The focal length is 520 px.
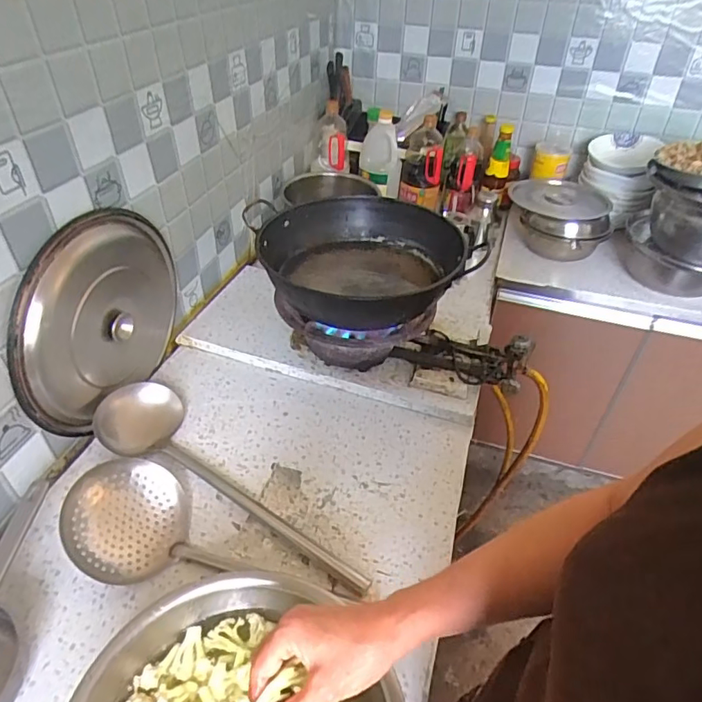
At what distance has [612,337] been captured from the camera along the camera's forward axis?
4.198 feet

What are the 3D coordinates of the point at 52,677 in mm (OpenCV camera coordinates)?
(-338, 371, 588)

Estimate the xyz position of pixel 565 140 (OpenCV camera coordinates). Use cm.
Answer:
(56.4, -55.5, 136.1)

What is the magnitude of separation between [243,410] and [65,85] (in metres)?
0.547

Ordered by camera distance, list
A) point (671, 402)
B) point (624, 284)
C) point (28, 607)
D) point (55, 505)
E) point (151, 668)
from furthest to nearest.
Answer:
point (671, 402) → point (624, 284) → point (55, 505) → point (28, 607) → point (151, 668)

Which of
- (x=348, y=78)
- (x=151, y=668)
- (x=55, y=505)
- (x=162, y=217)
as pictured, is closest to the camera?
(x=151, y=668)

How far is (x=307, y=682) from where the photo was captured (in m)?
0.394

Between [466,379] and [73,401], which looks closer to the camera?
[73,401]

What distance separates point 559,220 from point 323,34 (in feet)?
2.681

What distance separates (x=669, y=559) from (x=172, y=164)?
93.4 cm

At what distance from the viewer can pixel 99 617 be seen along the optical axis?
64.1cm

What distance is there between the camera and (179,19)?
0.861 meters

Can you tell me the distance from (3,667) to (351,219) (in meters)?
0.866

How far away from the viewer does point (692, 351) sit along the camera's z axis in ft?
4.054

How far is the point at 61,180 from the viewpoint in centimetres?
70.2

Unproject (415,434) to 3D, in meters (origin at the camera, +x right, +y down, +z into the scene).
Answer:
(0.113, 0.146, 0.906)

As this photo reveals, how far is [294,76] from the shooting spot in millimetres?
1339

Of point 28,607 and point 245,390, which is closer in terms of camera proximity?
point 28,607

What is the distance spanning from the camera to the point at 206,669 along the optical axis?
0.557 meters

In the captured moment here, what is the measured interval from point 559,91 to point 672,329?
64.5cm

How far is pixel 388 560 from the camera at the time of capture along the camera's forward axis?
0.725 metres

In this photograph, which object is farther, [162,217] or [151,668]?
[162,217]

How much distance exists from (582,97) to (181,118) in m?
0.979
